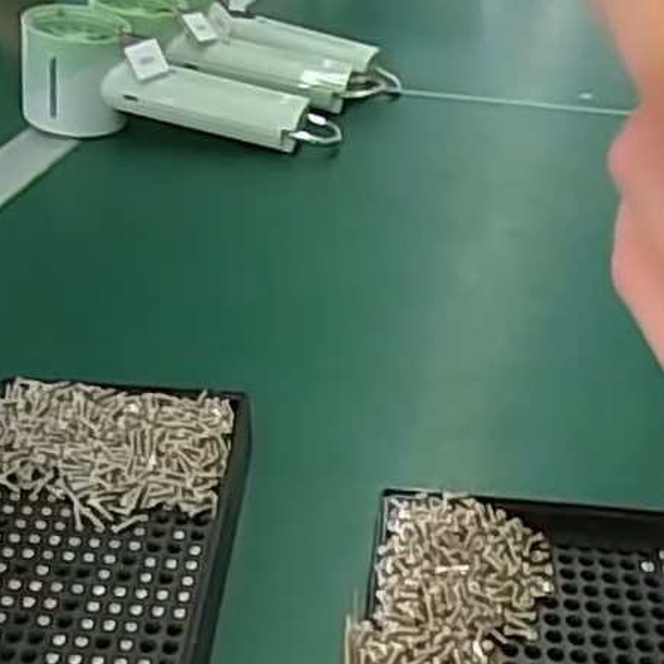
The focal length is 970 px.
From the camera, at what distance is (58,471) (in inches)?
12.28

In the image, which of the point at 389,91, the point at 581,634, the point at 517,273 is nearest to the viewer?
the point at 581,634

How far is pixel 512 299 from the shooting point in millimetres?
444

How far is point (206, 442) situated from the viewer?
0.322m

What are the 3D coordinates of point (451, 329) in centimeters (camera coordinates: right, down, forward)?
(5.2, -0.1, 42.6)

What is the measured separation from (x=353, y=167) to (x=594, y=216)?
0.142 metres

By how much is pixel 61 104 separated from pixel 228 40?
12.5 centimetres

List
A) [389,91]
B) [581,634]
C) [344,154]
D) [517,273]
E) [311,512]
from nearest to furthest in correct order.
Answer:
[581,634]
[311,512]
[517,273]
[344,154]
[389,91]

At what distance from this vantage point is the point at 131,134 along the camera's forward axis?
0.597m

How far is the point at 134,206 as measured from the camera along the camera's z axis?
52.3 cm

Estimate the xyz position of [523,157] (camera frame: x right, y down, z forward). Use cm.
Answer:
(11.5, -10.5, 58.9)

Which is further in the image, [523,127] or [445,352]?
[523,127]

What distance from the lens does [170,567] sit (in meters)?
0.283

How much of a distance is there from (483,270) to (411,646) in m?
0.252

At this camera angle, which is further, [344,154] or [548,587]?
[344,154]

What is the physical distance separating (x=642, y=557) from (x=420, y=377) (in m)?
0.126

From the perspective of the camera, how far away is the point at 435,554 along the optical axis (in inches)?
10.71

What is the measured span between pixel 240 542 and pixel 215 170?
12.10 inches

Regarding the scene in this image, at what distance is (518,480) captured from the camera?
34.9 centimetres

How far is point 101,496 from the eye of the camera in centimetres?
30.3

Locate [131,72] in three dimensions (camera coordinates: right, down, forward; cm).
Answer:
(-11.7, -15.2, 57.2)

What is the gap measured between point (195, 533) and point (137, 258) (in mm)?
220

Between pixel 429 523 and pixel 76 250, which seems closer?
pixel 429 523
